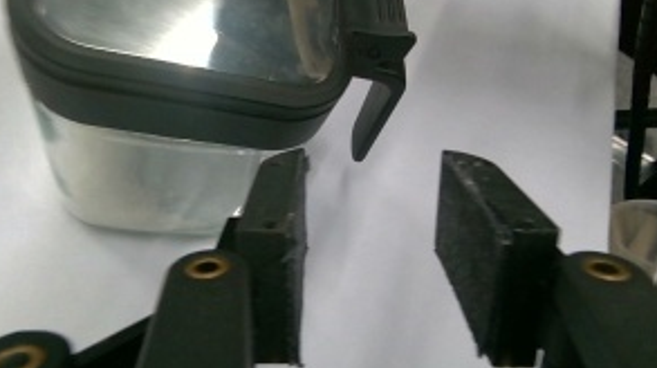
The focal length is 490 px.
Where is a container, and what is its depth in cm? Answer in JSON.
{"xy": [176, 50], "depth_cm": 10.3}
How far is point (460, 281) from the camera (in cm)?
9.7
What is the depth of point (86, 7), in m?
0.100
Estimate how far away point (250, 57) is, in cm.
10.9
